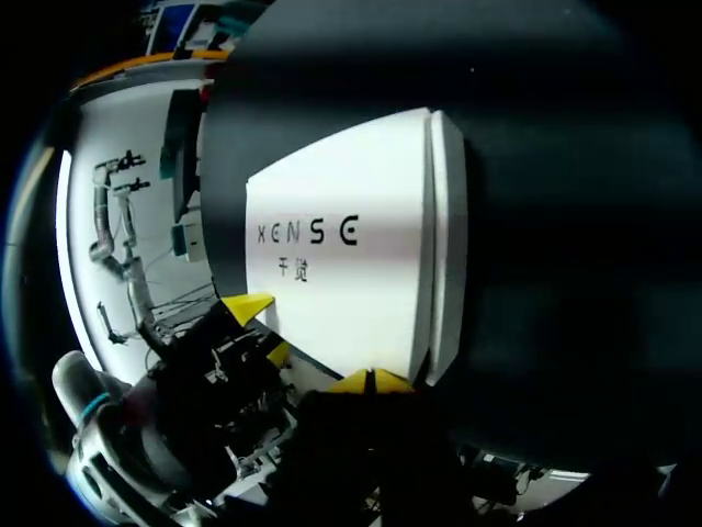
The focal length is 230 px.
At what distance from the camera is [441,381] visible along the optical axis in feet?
0.536

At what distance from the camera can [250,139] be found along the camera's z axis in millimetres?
259

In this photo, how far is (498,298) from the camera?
121 mm

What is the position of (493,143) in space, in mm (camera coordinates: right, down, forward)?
(70, -77, 97)

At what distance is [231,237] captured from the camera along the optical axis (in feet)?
1.227

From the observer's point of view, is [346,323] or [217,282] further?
[217,282]

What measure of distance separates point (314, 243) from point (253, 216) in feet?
0.327

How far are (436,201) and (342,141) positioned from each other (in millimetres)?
62

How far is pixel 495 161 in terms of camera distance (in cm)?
10.0

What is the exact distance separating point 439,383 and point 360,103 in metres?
0.231

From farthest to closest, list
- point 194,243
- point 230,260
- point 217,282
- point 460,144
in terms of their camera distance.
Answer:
point 194,243
point 217,282
point 230,260
point 460,144

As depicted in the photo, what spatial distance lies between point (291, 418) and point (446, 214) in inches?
132.68

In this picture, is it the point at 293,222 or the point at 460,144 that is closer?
the point at 460,144

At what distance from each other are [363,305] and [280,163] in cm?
12.0

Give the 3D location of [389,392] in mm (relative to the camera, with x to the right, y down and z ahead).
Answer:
(10, 46, 88)

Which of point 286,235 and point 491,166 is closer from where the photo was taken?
point 491,166

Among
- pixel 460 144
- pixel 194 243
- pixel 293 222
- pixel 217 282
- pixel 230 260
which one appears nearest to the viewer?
pixel 460 144

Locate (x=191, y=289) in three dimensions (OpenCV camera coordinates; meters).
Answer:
(-2.187, 0.095, 2.257)

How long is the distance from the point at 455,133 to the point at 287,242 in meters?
0.126

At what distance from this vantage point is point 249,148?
26.6cm

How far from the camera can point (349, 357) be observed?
0.395 feet

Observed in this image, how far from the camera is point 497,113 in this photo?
8.8cm

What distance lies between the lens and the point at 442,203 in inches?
3.62
